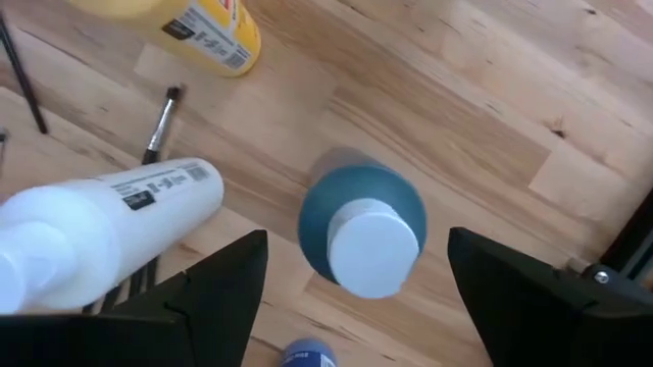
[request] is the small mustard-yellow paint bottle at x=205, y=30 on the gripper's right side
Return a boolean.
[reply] False
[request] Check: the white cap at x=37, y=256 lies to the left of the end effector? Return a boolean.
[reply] True
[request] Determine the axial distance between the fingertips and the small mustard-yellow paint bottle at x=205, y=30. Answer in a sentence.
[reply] Only counting the approach direction, the small mustard-yellow paint bottle at x=205, y=30 is forward of the fingertip plane by 2.6 inches.
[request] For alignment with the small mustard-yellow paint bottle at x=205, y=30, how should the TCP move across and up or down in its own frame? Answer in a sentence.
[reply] To center the small mustard-yellow paint bottle at x=205, y=30 on the tool axis, the gripper moves 2.7 inches left and 2.7 inches up.
